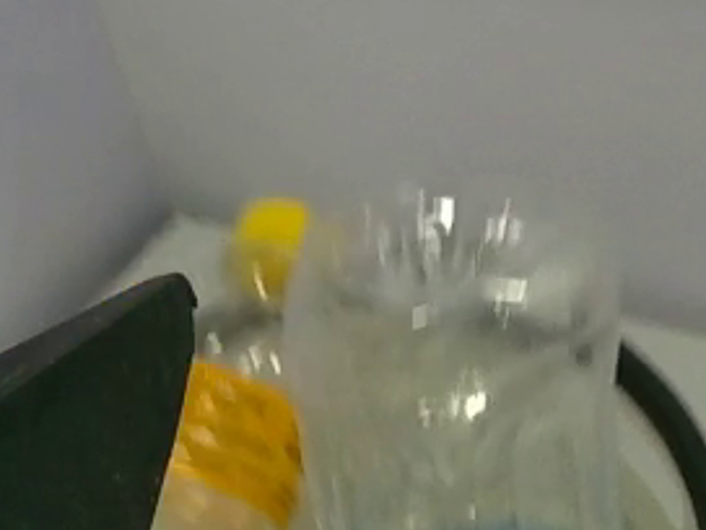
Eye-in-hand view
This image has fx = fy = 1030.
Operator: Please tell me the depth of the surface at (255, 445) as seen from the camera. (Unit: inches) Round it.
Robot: Its depth is about 10 inches.
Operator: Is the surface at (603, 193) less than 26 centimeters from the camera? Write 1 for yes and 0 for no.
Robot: 0
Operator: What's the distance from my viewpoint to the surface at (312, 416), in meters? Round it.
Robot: About 0.26 meters from the camera.
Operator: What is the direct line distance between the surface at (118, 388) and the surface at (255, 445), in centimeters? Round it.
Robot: roughly 12 centimeters
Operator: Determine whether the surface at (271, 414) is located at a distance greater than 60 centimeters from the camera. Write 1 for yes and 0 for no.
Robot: 0
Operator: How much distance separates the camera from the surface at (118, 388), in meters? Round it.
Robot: Close to 0.13 meters.
